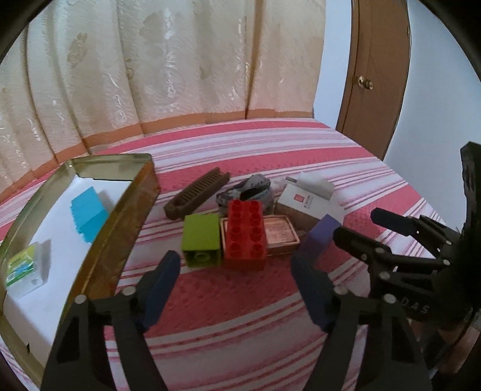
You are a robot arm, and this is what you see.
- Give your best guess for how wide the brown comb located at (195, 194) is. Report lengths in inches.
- 1.2 in
